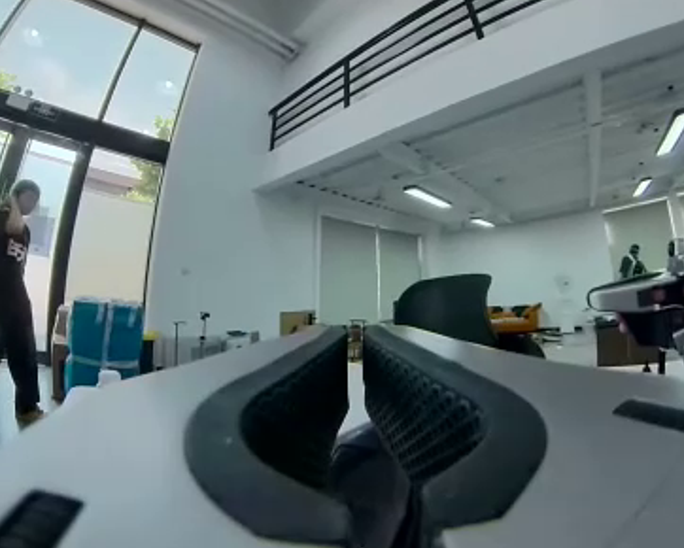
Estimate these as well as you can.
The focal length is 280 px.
<question>Could you estimate how far the surface at (x=535, y=305) is from the camera?</question>
<answer>around 5.61 metres</answer>
<question>Could you check if the surface at (x=301, y=225) is closer to the camera than 2 metres?</question>
<answer>no</answer>
<question>Relative to the camera, is the surface at (x=307, y=297) nearer than the surface at (x=446, y=74)?</question>
<answer>no</answer>
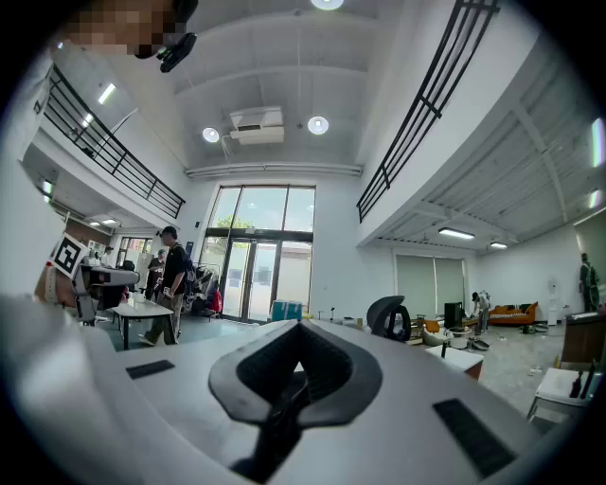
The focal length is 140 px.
<question>Could you estimate how far the surface at (x=241, y=222) is from the camera?</question>
<answer>around 4.16 metres</answer>
<question>Could you check if the surface at (x=319, y=267) is closer to the camera than 7 metres?</question>
<answer>yes</answer>
<question>Relative to the camera, is the surface at (x=257, y=310) nearer than the surface at (x=401, y=171)?</question>
<answer>no</answer>
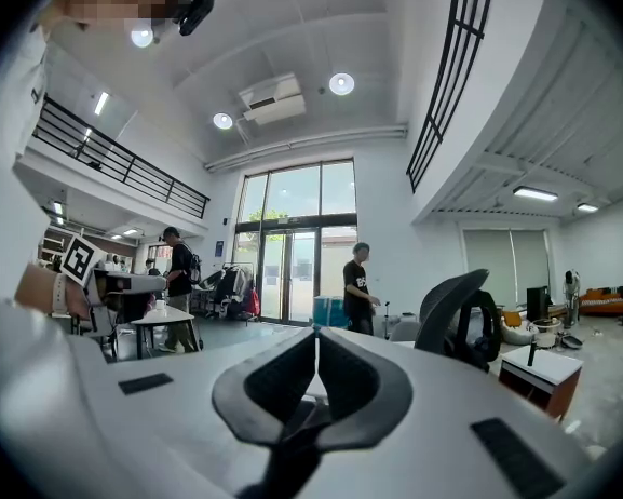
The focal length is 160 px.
<question>Could you estimate how far the surface at (x=293, y=274) is from the camera?</question>
<answer>around 3.86 metres</answer>
<question>Could you check if the surface at (x=297, y=125) is closer to the camera than 5.6 metres?</question>
<answer>yes</answer>
<question>Relative to the camera, is the surface at (x=373, y=293) nearer than the surface at (x=305, y=283)?</question>
<answer>yes</answer>
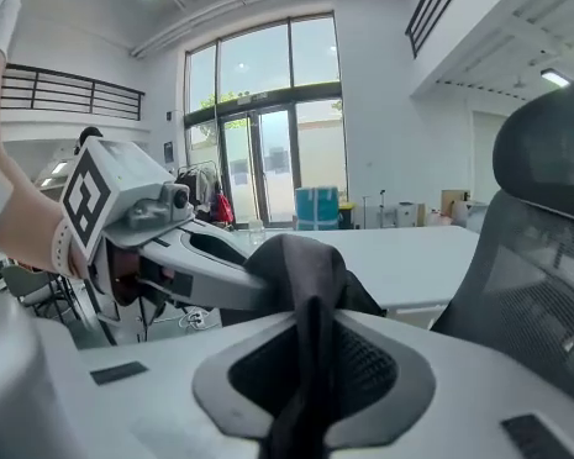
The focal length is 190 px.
<question>Could you estimate how far the surface at (x=358, y=80) is from the camera?</question>
<answer>around 2.39 metres</answer>
<question>Could you check if the surface at (x=351, y=185) is closer to the camera than 2.2 metres?</question>
<answer>no</answer>
<question>Relative to the camera, is the surface at (x=207, y=183) nearer than the surface at (x=462, y=75)?</question>
<answer>no</answer>
